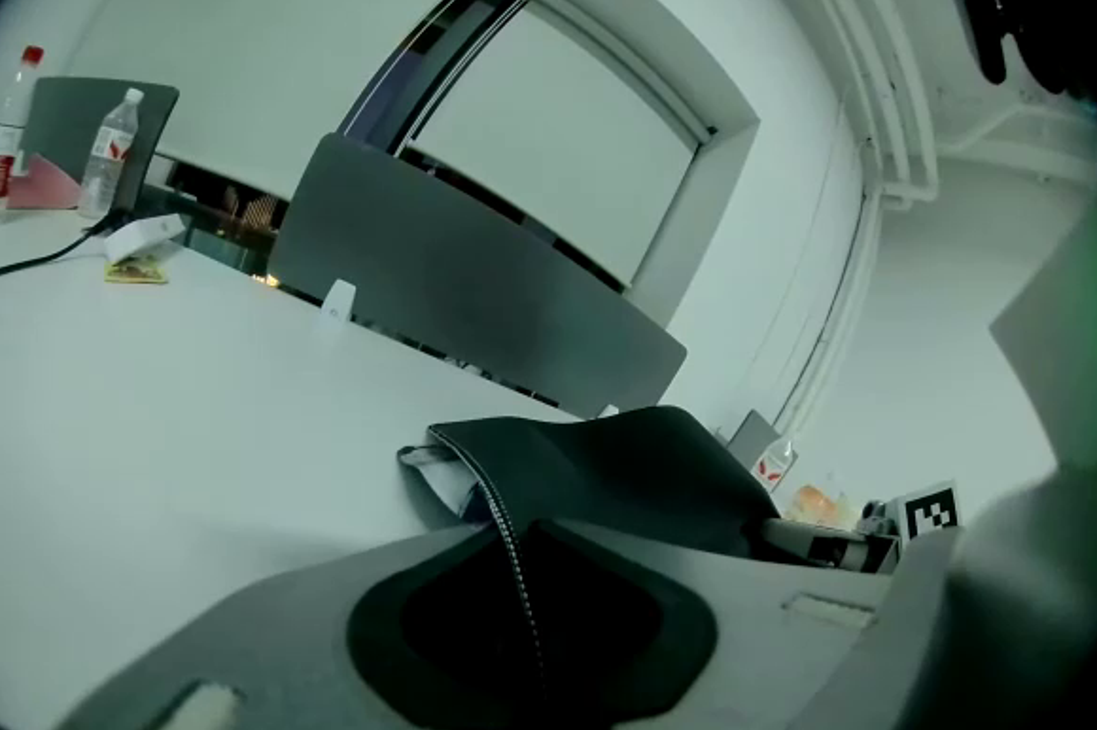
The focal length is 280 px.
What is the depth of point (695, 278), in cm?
61.0
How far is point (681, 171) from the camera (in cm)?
68.8
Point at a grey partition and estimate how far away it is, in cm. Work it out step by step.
Pixel: (473, 294)
Edge pixels: (449, 362), (513, 222)
Size in the image = sqrt((513 - 449)^2 + (362 - 222)^2) = 154 px
True size: about 23.8 cm
Distance from the camera = focal length * true size / size in the image = 280 * 23.8 / 154 = 43.3 cm
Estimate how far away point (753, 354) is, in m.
0.822
